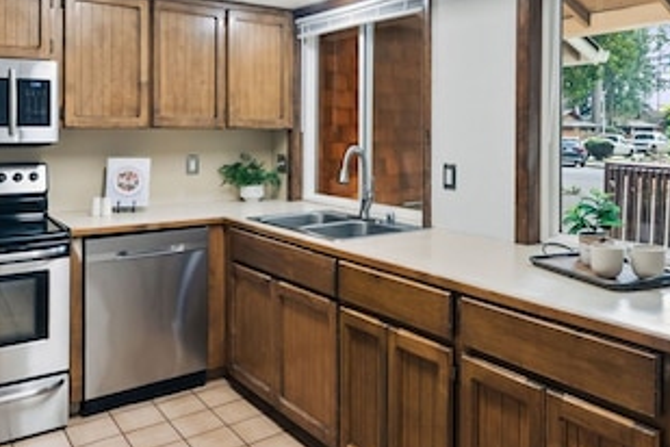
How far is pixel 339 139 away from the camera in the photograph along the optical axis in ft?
12.6

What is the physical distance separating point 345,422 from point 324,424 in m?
0.16

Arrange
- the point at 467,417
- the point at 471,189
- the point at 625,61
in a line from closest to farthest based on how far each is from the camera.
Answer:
the point at 467,417, the point at 625,61, the point at 471,189

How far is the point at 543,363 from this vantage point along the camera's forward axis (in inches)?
68.1

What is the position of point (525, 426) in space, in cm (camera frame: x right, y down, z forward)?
(53, 56, 179)

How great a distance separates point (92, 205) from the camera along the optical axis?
349cm

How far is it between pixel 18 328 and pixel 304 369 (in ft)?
4.21

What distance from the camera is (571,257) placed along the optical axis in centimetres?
223

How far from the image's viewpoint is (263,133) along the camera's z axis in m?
4.21

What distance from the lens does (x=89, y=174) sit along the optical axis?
3.59m

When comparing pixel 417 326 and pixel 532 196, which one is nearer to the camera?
pixel 417 326

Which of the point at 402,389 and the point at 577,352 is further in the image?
the point at 402,389

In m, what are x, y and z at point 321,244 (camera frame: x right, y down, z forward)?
(-0.05, 0.08, 2.59)

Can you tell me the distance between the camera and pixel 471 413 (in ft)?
6.43

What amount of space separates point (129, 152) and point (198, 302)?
103 cm

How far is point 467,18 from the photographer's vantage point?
2.74 metres

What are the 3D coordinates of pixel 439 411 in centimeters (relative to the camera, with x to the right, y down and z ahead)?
(33, 59, 207)

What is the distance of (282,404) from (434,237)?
39.9 inches

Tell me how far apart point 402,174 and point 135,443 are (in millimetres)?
1779

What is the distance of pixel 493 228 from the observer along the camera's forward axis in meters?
2.72

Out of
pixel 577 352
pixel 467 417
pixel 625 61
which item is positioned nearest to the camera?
pixel 577 352

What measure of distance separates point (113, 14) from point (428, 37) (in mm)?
1664

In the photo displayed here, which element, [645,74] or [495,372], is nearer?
[495,372]
